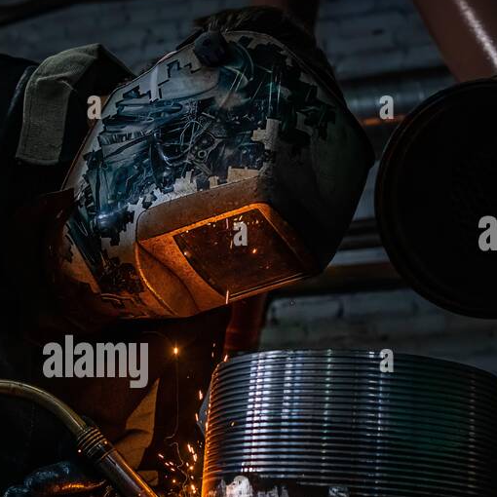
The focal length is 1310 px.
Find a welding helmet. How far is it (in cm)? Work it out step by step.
Pixel: (212, 180)
Opposite edges: (60, 279), (339, 92)
Size in the image = sqrt((339 - 60)^2 + (279 - 92)^2) = 336 px
Physical size: about 36.8 cm
Depth = focal length * physical size / size in the image = 1310 * 36.8 / 336 = 143.5 cm
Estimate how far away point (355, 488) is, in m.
1.220
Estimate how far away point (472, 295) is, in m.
1.416
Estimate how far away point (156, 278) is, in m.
1.523
